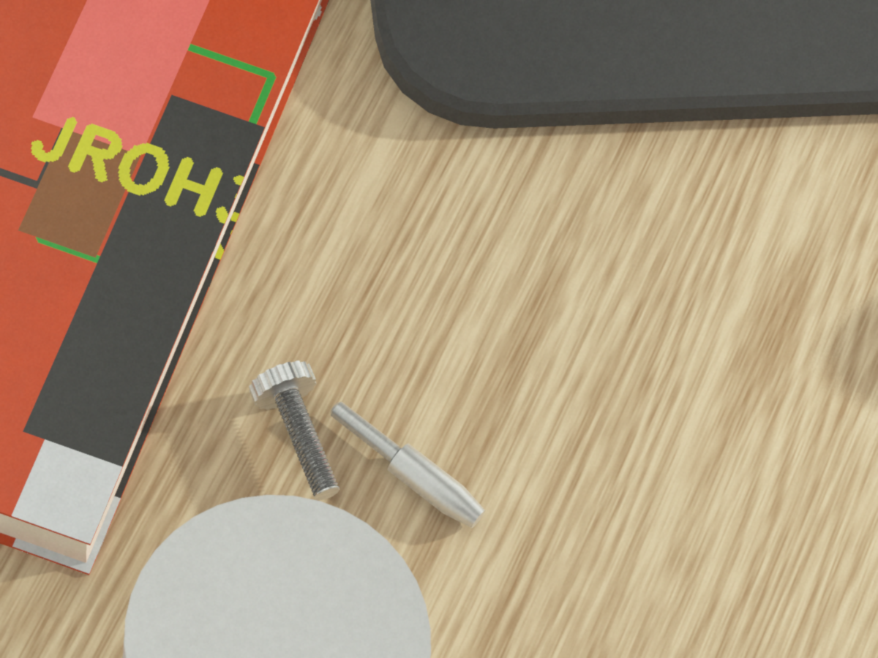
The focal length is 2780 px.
closest between the surface at column 399, row 602 and the plug near column 415, row 469: surface at column 399, row 602
camera depth of the bolt near column 294, row 414 (centimetres): 60.2
the bolt near column 294, row 414 to the plug near column 415, row 469 straight line (centimetres): 2.9
the surface at column 677, row 49 camera range (centimetres): 65.5
